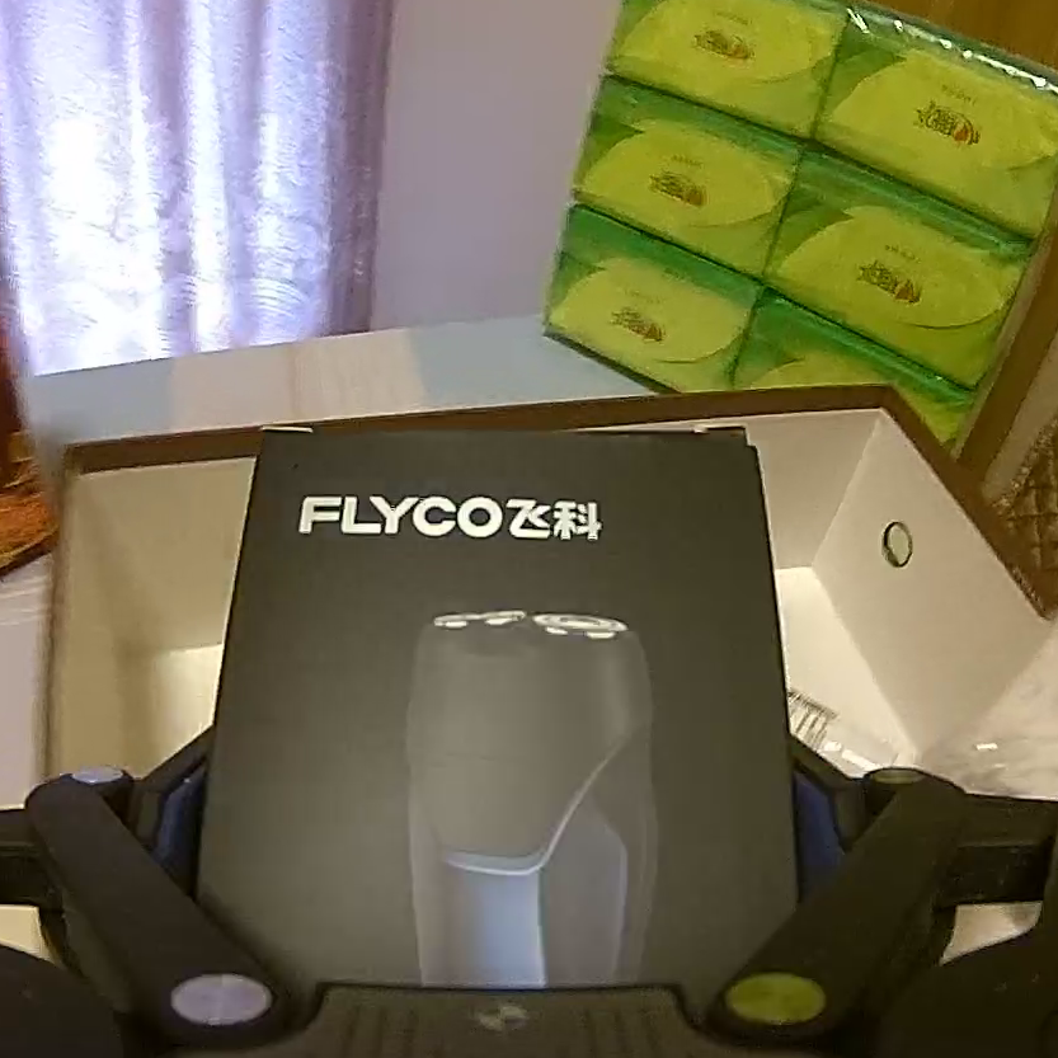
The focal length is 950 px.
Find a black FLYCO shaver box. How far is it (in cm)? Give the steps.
Pixel: (503, 743)
Opposite edges: (217, 716), (784, 718)
Apparent span = √((784 − 217)² + (718 − 716)²) = 567 px
True span ≈ 7.3 cm
Depth = focal length × true span / apparent span = 950 × 7.3 / 567 = 12.2 cm
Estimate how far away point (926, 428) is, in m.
0.377
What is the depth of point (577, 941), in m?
0.100
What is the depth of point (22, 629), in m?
0.387
